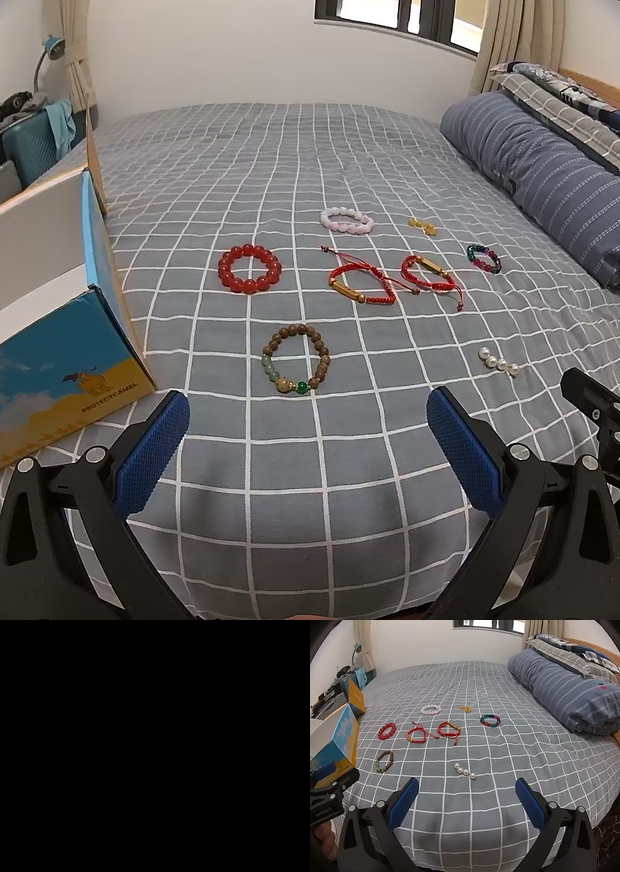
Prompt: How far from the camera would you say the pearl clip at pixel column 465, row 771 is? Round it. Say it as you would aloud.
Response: Nine inches.

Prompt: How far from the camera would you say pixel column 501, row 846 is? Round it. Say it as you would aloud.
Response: Five inches.

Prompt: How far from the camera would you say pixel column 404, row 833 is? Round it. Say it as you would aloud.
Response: Five inches.

